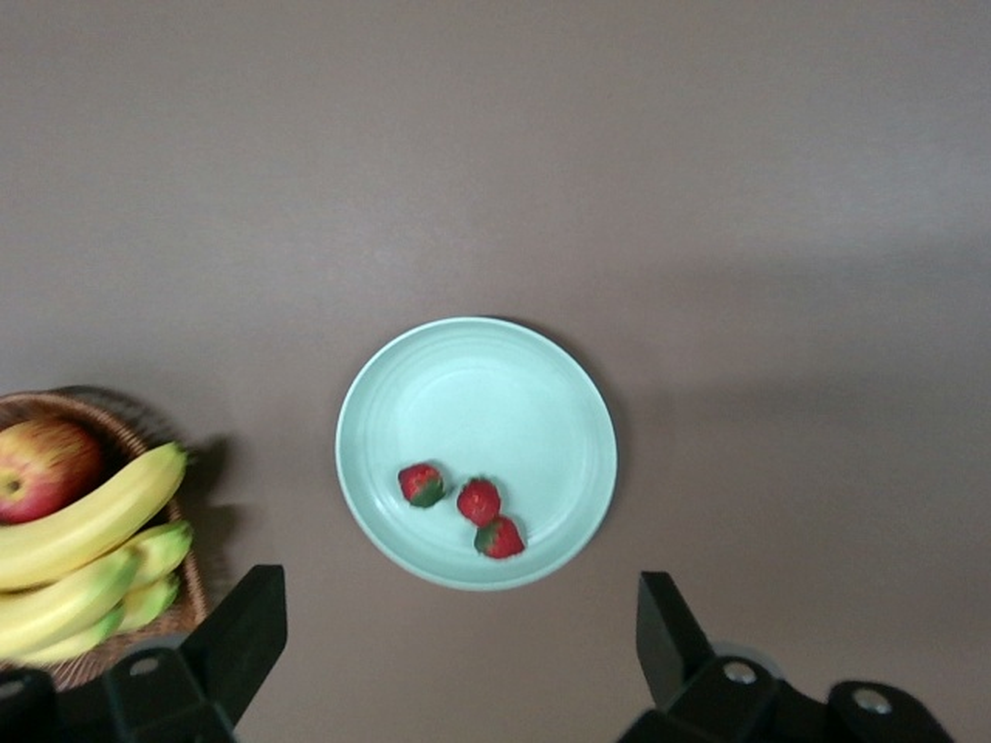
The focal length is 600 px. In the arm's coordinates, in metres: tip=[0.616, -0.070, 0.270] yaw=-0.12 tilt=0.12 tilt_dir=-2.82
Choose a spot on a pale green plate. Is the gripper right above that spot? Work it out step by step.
Pale green plate: pixel (527, 389)
Going straight down, the gripper lands at: (528, 411)
Offset right in the image: about -0.001 m
Offset up in the image: about 0.017 m
Image right, in the arm's axes = (cos(yaw), sin(yaw)) = (cos(-0.12), sin(-0.12)) = (0.993, -0.120)
Image up, in the arm's axes = (-sin(yaw), cos(yaw)) = (0.120, 0.993)
Move = offset right * image right + offset up * image up = -0.001 * (0.993, -0.120) + 0.017 * (0.120, 0.993) = (0.001, 0.017) m
Goal = tip + move = (0.616, -0.070) + (0.001, 0.017) = (0.617, -0.053) m
Length of the move = sqrt(0.001^2 + 0.017^2) = 0.017 m
Lined up (within 0.02 m)? 0.017 < 0.02, so yes
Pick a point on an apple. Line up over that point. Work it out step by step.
Apple: pixel (39, 469)
Going straight down, the gripper lands at: (528, 411)
Offset right in the image: about -0.332 m
Offset up in the image: about -0.029 m
Image right, in the arm's axes = (cos(yaw), sin(yaw)) = (cos(-0.12), sin(-0.12)) = (0.993, -0.120)
Image up, in the arm's axes = (-sin(yaw), cos(yaw)) = (0.120, 0.993)
Move = offset right * image right + offset up * image up = -0.332 * (0.993, -0.120) + (-0.029) * (0.120, 0.993) = (-0.333, 0.011) m
Goal = tip + move = (0.616, -0.070) + (-0.333, 0.011) = (0.283, -0.059) m
Length of the move = sqrt((-0.333)^2 + 0.011^2) = 0.333 m
Lined up before the move (within 0.02 m)? 0.333 >= 0.02, so no
